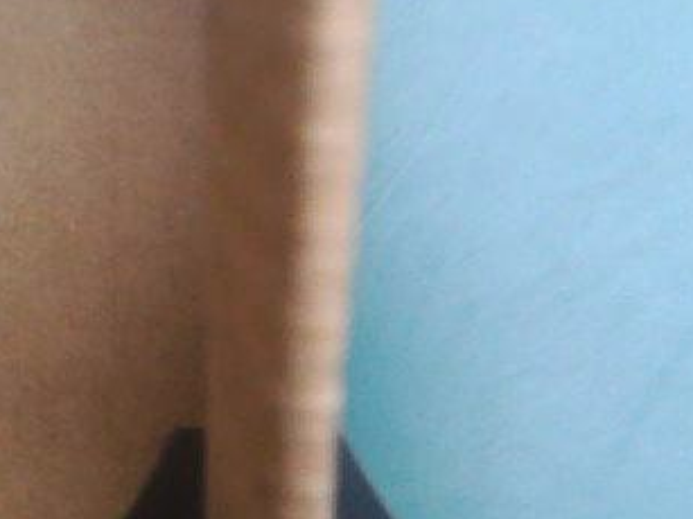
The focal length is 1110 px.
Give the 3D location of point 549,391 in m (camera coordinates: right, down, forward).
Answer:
(0.048, 0.031, 0.273)

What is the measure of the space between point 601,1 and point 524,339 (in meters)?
0.081

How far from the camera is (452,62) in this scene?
0.862ft

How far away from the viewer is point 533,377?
10.75 inches

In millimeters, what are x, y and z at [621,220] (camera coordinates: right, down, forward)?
(64, -9, 269)

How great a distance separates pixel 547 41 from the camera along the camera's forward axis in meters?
0.263

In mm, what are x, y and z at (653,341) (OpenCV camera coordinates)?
(72, 19, 273)

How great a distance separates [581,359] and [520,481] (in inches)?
1.29

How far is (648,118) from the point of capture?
0.266 metres

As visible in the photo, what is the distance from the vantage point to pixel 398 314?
27.1 cm

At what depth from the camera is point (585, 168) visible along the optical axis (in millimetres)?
267

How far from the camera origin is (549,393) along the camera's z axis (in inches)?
10.77

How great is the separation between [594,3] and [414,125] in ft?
0.162

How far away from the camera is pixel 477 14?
26.2 centimetres

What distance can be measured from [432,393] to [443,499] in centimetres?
2.6

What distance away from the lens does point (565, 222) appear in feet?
0.882
